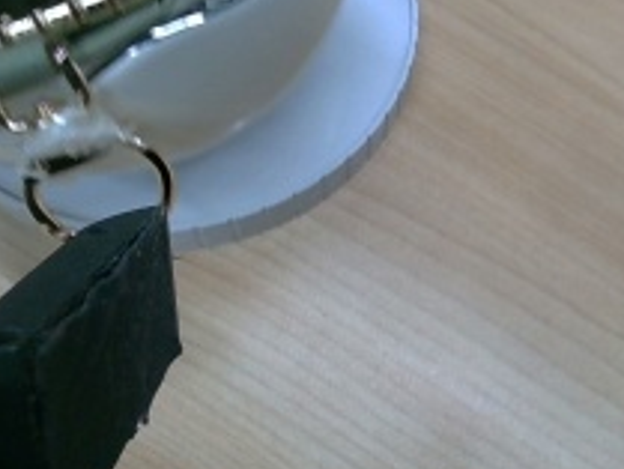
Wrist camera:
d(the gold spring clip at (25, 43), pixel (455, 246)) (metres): 0.13
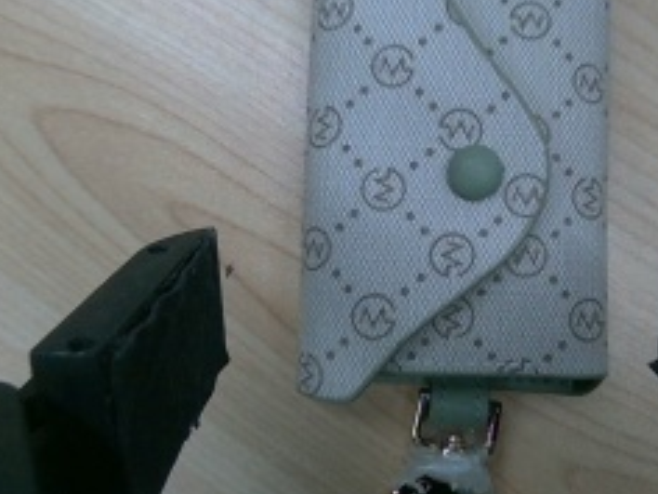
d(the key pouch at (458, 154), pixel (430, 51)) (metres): 0.02
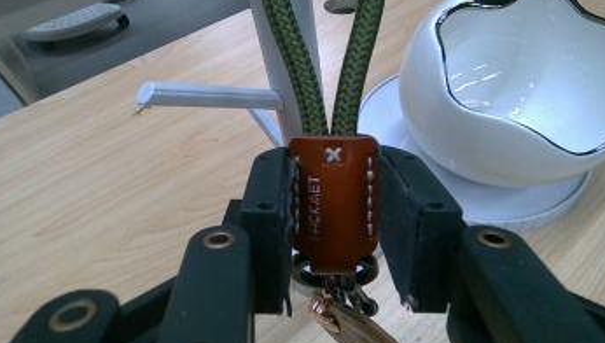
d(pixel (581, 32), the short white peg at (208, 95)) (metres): 0.25
